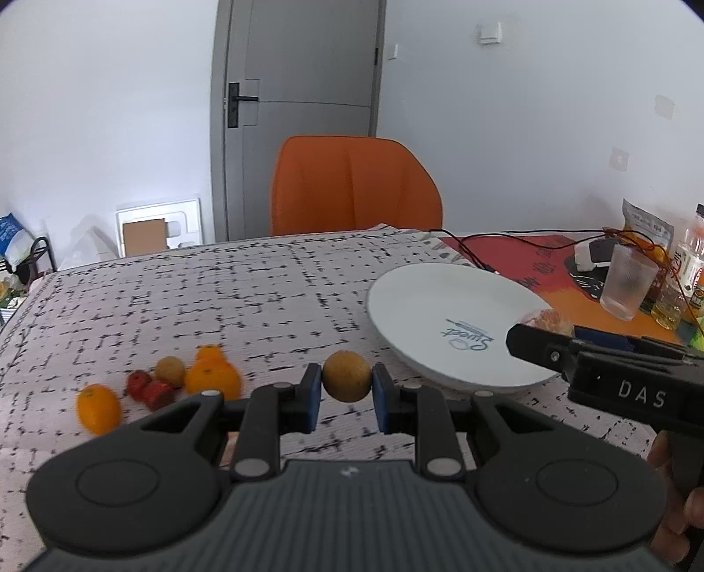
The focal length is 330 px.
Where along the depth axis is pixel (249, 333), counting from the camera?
~28.3 centimeters.

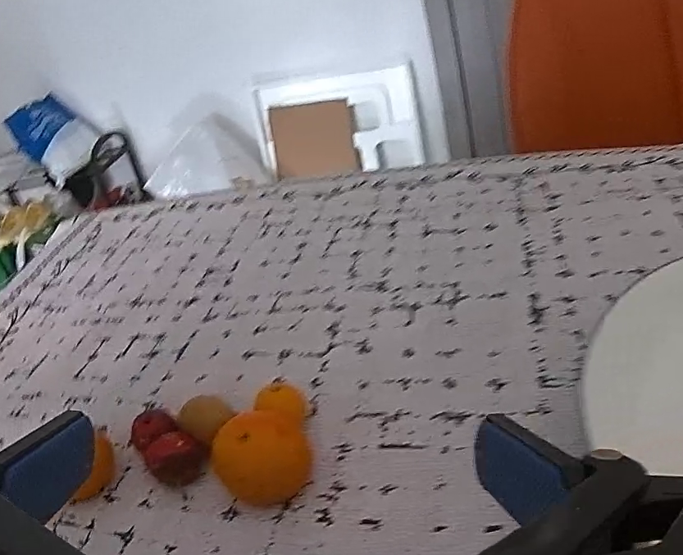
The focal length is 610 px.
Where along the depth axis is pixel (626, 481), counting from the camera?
~8.1 centimeters.

